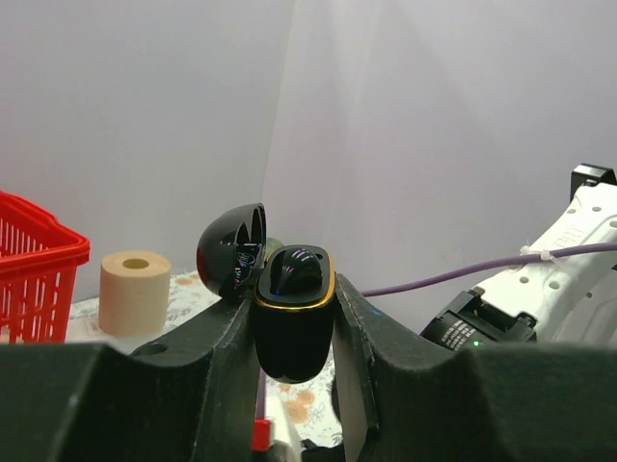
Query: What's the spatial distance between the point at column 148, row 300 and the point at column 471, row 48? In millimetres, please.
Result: About 747 mm
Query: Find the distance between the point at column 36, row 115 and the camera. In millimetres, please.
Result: About 620 mm
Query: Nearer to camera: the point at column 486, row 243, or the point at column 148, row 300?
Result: The point at column 148, row 300
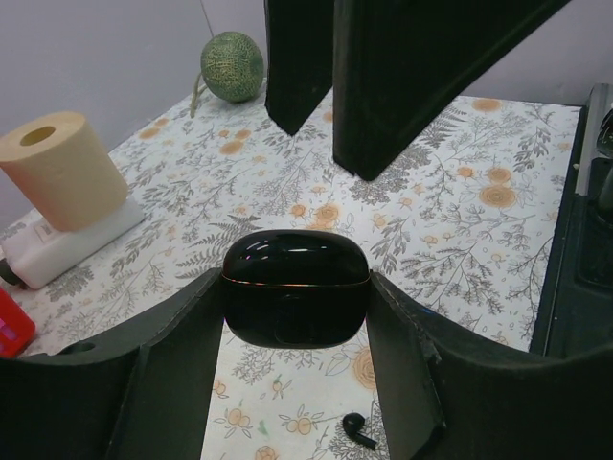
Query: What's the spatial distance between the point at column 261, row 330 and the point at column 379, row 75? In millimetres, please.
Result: About 91 mm
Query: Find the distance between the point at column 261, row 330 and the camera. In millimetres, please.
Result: About 132 mm
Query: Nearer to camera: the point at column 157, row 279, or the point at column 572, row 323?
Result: The point at column 572, row 323
